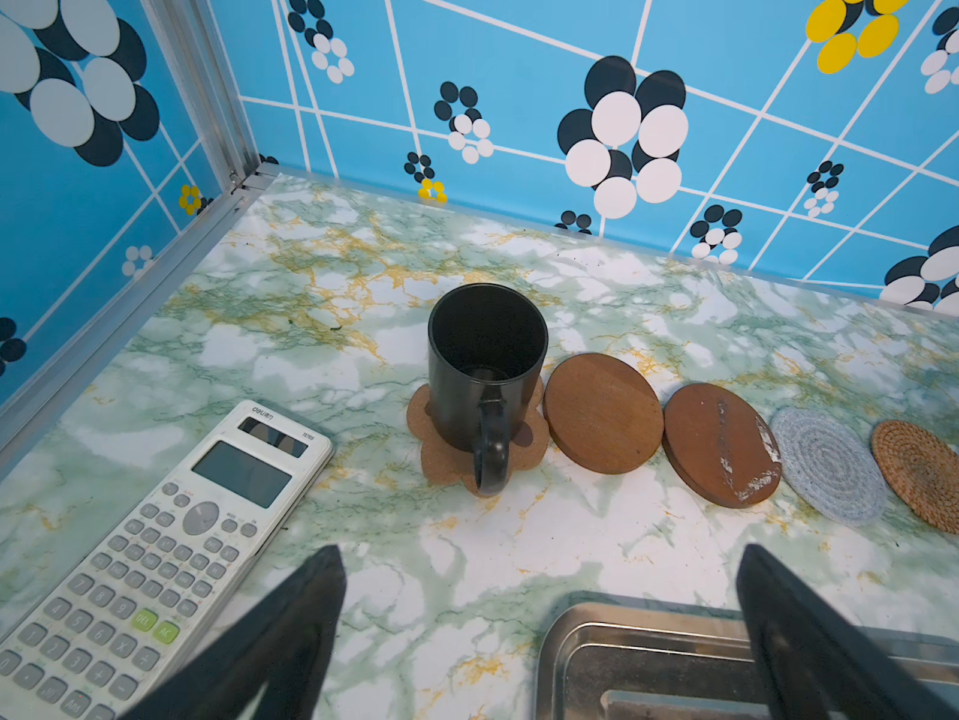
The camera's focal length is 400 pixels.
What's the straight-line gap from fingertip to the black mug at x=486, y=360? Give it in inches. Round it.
10 in
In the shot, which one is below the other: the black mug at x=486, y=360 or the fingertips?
the fingertips
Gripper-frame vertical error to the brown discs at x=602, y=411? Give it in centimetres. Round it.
13 cm down
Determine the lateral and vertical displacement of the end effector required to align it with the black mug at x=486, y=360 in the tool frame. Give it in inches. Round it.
2 in left and 3 in down
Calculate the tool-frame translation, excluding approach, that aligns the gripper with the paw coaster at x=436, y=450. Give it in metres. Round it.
0.08 m left and 0.13 m down
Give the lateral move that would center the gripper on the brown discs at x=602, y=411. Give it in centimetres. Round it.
6 cm right
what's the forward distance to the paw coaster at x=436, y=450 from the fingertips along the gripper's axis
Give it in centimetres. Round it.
18 cm
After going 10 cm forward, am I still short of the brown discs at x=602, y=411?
yes
